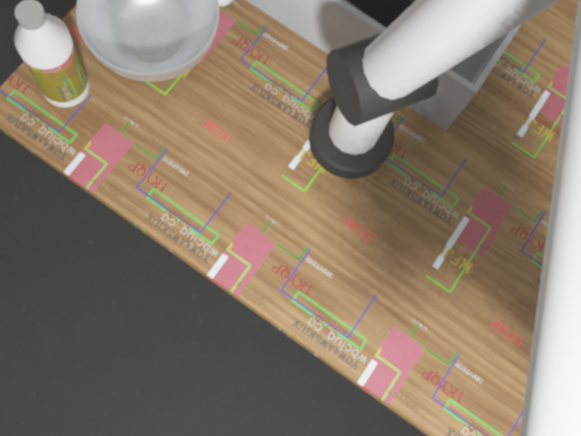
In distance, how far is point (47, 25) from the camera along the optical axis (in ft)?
2.50

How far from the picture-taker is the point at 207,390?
1.75 metres

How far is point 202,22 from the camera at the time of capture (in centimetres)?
93.0

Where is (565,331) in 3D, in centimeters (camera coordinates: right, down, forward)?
(12.0, 5.0, 30.4)

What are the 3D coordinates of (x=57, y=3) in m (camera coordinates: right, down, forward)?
(-0.670, -0.615, 1.977)

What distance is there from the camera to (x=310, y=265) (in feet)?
2.90

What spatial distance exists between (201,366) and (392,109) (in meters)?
1.18

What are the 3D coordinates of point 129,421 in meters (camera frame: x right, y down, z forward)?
(-0.396, 0.501, 1.708)

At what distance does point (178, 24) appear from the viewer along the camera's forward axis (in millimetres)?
949

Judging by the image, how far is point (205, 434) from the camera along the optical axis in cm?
171.8

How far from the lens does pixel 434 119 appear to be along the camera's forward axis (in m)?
0.94

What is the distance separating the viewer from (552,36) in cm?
100.6

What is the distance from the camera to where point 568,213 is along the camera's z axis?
31.0 cm
